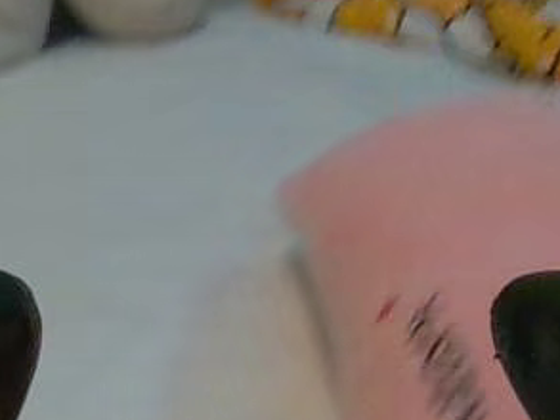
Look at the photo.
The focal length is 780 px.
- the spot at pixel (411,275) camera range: 276 mm
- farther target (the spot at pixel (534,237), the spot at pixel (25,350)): the spot at pixel (534,237)
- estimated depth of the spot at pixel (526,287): 105 mm
